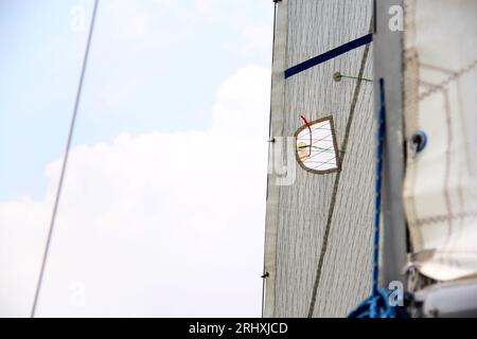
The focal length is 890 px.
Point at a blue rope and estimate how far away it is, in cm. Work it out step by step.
Pixel: (377, 295)
Edge pixels: (377, 316), (382, 78)
Span in the image = √((382 − 377)² + (316 − 78)²) = 238 px
Physical span ≈ 95.0 cm
Depth = focal length × physical span ÷ span in the image = 890 × 95.0 ÷ 238 = 355.3 cm
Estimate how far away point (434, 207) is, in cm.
363.6
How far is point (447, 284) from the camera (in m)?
3.45
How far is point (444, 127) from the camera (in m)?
3.71
